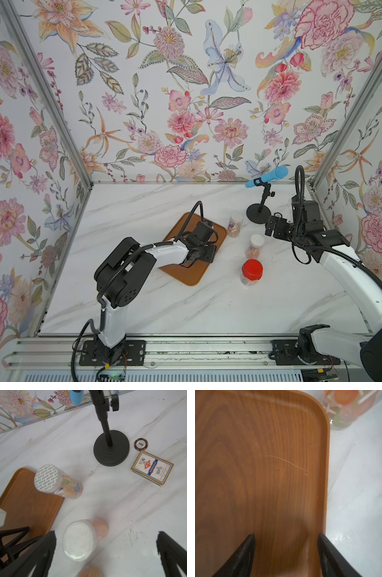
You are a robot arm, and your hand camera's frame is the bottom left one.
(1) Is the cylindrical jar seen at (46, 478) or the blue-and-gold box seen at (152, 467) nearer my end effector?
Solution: the cylindrical jar
